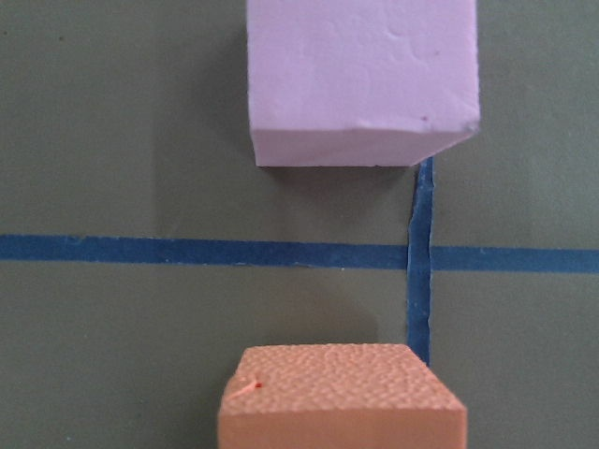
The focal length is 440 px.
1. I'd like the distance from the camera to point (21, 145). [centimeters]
16.6 cm
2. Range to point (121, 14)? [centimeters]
17.0 cm
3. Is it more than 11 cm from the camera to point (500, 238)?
yes
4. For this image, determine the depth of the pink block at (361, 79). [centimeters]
11.6 cm
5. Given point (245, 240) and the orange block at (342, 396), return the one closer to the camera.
the orange block at (342, 396)
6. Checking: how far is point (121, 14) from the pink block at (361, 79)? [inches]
4.4 in
